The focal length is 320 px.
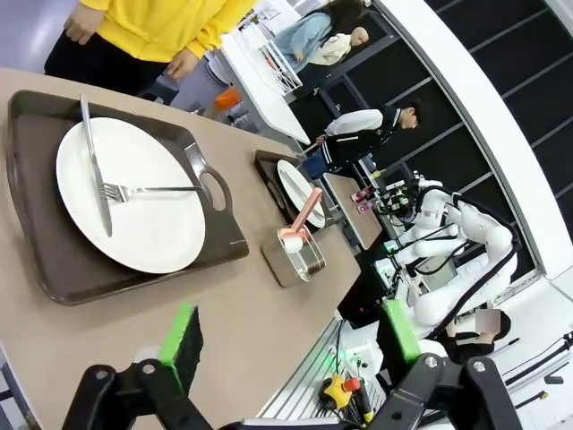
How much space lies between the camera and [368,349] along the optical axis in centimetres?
103.4

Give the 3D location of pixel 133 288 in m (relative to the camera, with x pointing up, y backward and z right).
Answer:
(-0.078, -0.342, -0.175)

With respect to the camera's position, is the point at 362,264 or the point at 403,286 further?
the point at 403,286

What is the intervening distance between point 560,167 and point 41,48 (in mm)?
5318

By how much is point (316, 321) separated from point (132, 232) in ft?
1.533

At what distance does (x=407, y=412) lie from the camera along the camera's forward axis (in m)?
0.076

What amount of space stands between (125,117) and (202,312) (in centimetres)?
33.4

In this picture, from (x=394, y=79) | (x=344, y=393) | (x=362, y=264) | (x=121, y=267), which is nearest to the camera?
(x=121, y=267)

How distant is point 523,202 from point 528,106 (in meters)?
1.242

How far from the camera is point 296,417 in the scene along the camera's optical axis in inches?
27.14

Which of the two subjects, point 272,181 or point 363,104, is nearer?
point 272,181

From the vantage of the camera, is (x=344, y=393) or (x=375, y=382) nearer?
(x=344, y=393)

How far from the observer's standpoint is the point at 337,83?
4237 mm

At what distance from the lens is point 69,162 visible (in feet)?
1.107

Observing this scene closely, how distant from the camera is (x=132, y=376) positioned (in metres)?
0.093

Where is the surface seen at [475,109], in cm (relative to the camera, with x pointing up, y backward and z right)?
(138.9, -346.5, 239.9)

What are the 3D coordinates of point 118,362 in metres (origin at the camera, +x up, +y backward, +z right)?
(-0.151, -0.291, -0.177)

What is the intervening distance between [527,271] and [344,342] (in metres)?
4.018

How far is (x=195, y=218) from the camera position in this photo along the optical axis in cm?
50.6

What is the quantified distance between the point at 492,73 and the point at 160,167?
4.328m

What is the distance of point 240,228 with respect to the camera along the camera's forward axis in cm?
65.1

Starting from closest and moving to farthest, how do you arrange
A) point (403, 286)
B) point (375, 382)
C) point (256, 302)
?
point (256, 302) → point (375, 382) → point (403, 286)

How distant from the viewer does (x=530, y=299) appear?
10.410ft
